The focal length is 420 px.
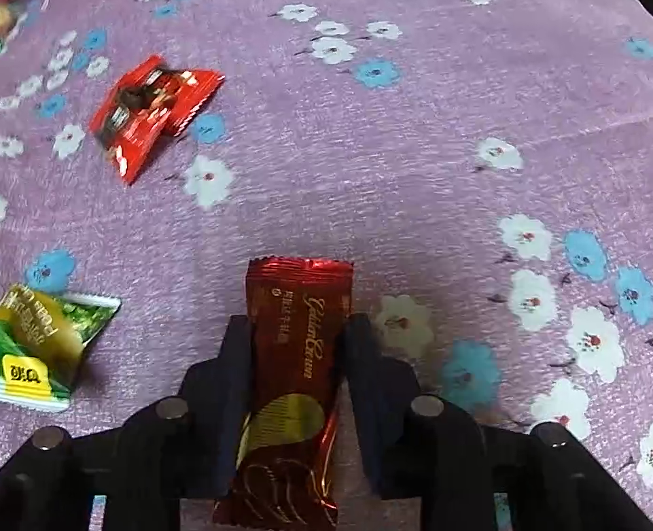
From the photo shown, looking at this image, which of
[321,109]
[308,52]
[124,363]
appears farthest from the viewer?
[308,52]

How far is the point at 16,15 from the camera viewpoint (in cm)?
30.3

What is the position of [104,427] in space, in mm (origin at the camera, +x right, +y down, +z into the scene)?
(-75, 58, 122)

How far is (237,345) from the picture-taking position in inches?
4.17

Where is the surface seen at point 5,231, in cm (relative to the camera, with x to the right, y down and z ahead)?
(-16.2, -1.2, 16.6)

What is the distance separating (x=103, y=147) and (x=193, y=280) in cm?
9.5

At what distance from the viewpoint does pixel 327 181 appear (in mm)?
161

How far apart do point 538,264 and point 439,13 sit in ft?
0.55

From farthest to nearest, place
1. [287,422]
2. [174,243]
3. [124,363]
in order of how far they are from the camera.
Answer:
[174,243] > [124,363] > [287,422]

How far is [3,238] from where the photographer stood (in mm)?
164

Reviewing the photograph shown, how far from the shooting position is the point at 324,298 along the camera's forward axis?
131 millimetres

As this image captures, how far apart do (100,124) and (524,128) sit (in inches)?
8.18

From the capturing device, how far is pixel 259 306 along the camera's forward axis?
12.6 centimetres

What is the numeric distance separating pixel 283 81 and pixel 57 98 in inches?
6.09

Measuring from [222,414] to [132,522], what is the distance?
0.03 m

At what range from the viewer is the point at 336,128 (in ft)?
0.57

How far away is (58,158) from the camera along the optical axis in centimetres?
18.6

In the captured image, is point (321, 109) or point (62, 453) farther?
point (321, 109)

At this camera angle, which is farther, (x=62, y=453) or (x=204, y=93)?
(x=204, y=93)

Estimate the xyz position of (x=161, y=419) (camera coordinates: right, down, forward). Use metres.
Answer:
(-0.033, 0.032, 0.076)

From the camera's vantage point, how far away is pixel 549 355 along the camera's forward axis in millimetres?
121

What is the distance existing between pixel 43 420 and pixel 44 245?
8.1 cm
